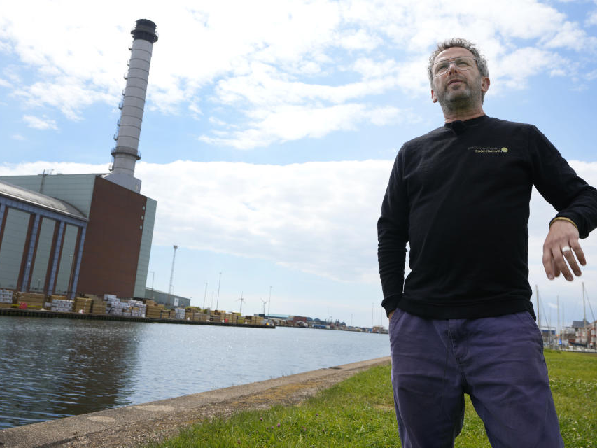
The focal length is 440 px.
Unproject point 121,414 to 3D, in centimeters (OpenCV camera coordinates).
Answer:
(-238, 256, 602)

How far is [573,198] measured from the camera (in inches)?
71.5

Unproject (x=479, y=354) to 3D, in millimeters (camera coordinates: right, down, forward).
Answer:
(684, 494, 1654)

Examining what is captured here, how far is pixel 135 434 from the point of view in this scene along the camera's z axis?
196 inches

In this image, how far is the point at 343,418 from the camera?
204 inches

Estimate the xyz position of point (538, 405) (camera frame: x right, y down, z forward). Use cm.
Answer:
(84, 64, 153)

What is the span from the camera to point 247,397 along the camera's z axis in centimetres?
765

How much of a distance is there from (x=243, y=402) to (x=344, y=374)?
581 centimetres

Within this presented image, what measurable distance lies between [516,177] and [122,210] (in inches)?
3012

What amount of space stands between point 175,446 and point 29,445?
151 cm

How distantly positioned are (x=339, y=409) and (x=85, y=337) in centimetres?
2628

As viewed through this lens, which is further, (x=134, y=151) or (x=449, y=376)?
(x=134, y=151)

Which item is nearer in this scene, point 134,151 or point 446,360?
point 446,360

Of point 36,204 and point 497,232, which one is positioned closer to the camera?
point 497,232

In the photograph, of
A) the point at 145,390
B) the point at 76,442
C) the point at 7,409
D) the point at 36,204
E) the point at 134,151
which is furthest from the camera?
the point at 134,151

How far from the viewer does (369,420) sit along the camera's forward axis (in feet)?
16.9

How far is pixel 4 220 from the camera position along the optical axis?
5759 centimetres

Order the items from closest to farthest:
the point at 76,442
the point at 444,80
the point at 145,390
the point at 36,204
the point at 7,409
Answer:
1. the point at 444,80
2. the point at 76,442
3. the point at 7,409
4. the point at 145,390
5. the point at 36,204

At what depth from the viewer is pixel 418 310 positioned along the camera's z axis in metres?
1.83

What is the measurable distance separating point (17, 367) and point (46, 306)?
149 ft

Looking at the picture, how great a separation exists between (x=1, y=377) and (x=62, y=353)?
7.16m

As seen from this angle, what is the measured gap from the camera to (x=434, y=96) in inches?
91.3

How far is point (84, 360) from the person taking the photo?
1712cm
